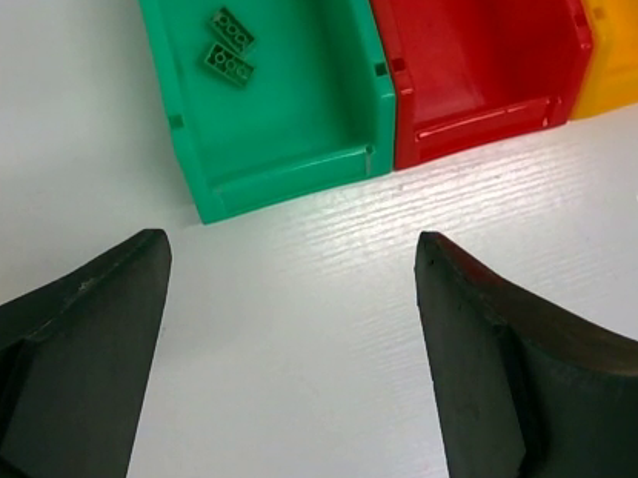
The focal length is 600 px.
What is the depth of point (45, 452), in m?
0.08
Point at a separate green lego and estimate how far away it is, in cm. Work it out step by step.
Position in the image: (222, 60)
Edges: (208, 51), (248, 79)
Span in the image = sqrt((248 - 208)**2 + (79 - 51)**2) = 49 px
Physical span ~ 3.1 cm
Depth = focal length * physical span / span in the image = 600 * 3.1 / 49 = 38.0 cm
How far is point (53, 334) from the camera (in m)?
0.09
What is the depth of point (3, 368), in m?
0.07
